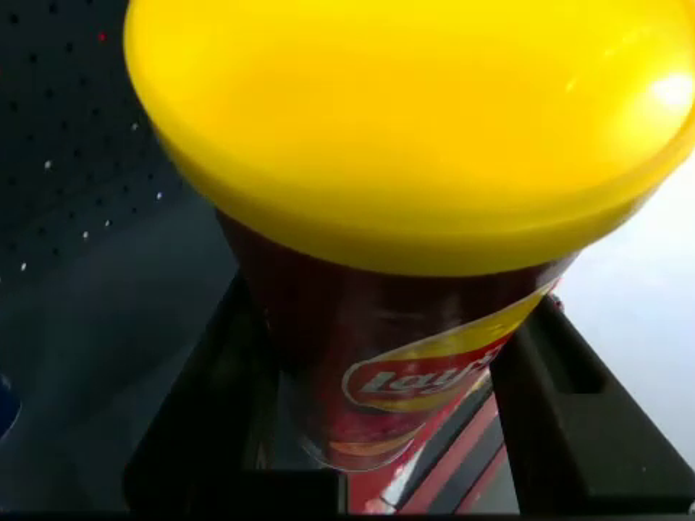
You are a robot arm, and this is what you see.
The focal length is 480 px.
In this image, is the surface at (x=26, y=453) over 0.65 m away from the camera? No.
The surface at (x=93, y=459) is how far from the surface at (x=26, y=453)? Give it in m. 0.043 m.
Give the depth of the surface at (x=28, y=109) relative to the camera. Give it in m. 0.337 m.
Taking depth into account, what's the distance between the surface at (x=55, y=39) and the surface at (x=28, y=109)? Give it in m. 0.053 m.
depth of the surface at (x=15, y=342)
Give it in m. 0.344 m.
Taking 0.16 m as the threshold, is the surface at (x=70, y=119) beyond it from the camera? Yes.
Distance of the surface at (x=15, y=342) relative to the surface at (x=70, y=119)? Give it in m. 0.172 m.
Check which of the surface at (x=55, y=39) and the surface at (x=93, y=459) is farther from the camera. The surface at (x=55, y=39).
